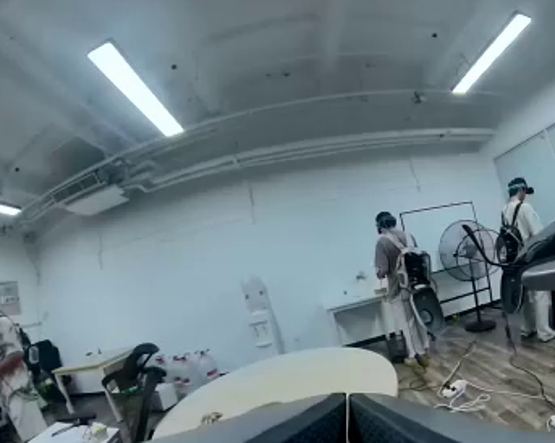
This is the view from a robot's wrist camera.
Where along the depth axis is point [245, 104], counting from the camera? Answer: 3.4 meters
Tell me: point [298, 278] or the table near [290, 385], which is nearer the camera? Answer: the table near [290, 385]
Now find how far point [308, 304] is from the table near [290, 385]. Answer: 2.3 meters
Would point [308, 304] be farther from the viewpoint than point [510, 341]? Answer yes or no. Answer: yes
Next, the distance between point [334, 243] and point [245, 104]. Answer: 2.2 meters
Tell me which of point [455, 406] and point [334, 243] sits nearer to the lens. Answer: point [455, 406]
